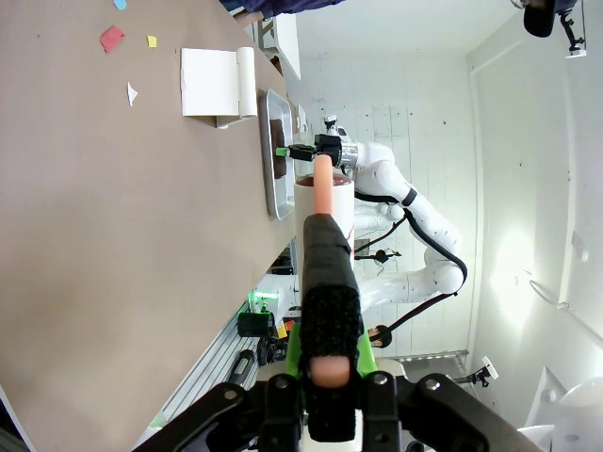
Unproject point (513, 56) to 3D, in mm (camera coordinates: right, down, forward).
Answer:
(1827, -1503, 2287)

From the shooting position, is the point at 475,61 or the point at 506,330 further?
the point at 475,61

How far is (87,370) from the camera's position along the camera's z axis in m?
0.23

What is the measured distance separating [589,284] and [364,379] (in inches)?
91.55

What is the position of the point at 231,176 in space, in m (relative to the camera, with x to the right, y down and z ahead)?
(-0.131, -0.102, 0.625)

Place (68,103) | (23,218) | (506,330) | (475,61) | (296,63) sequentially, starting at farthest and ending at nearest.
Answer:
(475,61), (506,330), (296,63), (68,103), (23,218)

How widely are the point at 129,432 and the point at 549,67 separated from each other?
282.3 centimetres

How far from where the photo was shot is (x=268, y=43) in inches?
56.06

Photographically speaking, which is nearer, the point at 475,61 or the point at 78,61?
the point at 78,61

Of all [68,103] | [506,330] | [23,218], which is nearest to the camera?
[23,218]

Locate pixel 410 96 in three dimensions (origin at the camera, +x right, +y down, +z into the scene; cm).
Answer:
(123.4, -152.3, 354.7)

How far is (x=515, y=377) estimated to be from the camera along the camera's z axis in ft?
8.30

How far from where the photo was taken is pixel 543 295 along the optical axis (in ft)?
7.13

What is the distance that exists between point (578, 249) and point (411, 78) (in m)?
2.64

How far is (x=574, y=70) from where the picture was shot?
1499mm

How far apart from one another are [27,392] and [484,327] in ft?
13.57

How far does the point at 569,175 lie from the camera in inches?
69.87

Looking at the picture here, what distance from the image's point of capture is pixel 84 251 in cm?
24.9

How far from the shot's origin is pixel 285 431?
0.257 feet

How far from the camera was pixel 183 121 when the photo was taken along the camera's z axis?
43.7 cm

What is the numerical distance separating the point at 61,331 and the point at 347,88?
392.9 centimetres

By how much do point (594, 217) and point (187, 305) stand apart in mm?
2207

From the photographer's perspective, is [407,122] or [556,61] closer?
[556,61]
